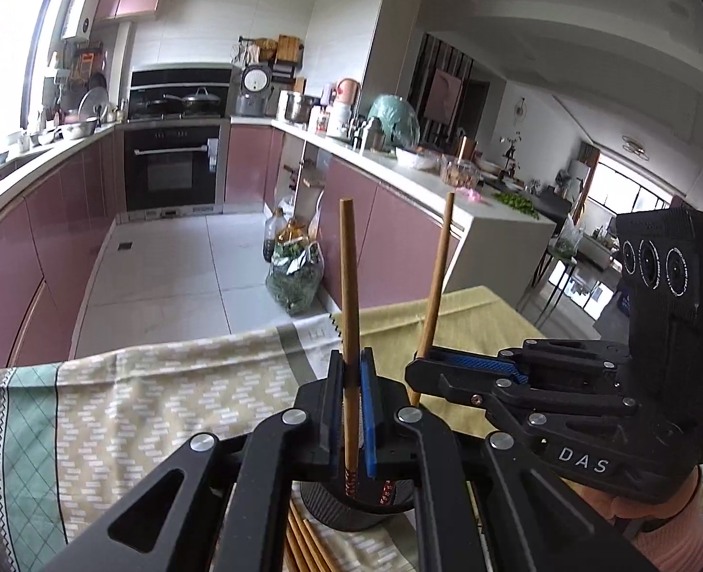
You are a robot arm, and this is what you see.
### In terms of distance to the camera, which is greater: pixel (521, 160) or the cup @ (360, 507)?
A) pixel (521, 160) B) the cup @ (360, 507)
A)

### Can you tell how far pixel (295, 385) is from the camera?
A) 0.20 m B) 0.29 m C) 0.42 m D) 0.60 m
B)

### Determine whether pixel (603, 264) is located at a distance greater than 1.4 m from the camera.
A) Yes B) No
A)

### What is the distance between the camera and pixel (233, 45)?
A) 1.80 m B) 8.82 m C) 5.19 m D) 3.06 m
A)

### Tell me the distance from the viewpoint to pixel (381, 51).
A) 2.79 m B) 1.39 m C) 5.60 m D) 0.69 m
B)

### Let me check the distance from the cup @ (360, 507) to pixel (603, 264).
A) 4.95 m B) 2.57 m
A)

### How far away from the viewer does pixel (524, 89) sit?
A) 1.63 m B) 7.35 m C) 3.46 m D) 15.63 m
C)

